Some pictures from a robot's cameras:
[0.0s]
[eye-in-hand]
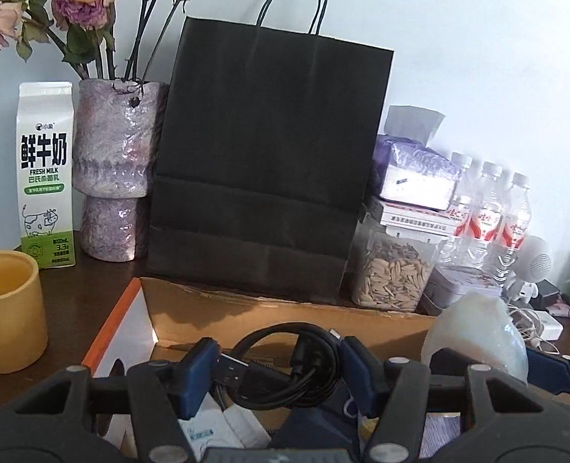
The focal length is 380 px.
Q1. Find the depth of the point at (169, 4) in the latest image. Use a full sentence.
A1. The range from the camera to the point at (169, 4) in the latest image is 45.0 cm.

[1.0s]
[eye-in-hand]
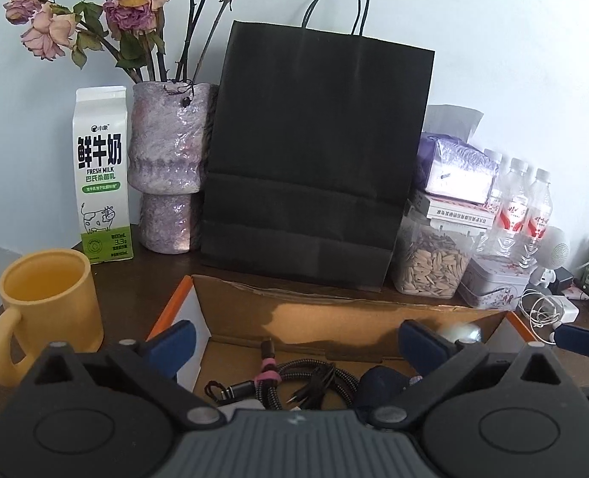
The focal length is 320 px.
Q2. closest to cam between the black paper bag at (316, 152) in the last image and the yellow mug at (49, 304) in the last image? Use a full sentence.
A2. Checking the black paper bag at (316, 152) in the last image against the yellow mug at (49, 304) in the last image, the one with less depth is the yellow mug.

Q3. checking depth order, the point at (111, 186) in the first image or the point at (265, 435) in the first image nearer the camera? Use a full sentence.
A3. Out of the point at (111, 186) in the first image and the point at (265, 435) in the first image, closest to the camera is the point at (265, 435) in the first image.

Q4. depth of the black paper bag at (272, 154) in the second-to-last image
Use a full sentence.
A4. The distance between the camera and the black paper bag at (272, 154) in the second-to-last image comes out to 43.2 cm.

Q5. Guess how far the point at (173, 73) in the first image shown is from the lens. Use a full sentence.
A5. The range from the camera to the point at (173, 73) in the first image shown is 40.1 cm.

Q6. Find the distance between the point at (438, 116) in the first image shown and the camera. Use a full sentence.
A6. From the lens, the point at (438, 116) in the first image shown is about 40.1 cm away.

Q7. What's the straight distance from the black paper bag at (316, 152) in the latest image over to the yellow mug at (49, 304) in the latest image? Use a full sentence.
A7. The Euclidean distance from the black paper bag at (316, 152) in the latest image to the yellow mug at (49, 304) in the latest image measures 32.2 cm.

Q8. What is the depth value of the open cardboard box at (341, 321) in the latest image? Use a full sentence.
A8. The distance between the lens and the open cardboard box at (341, 321) in the latest image is 27.9 cm.

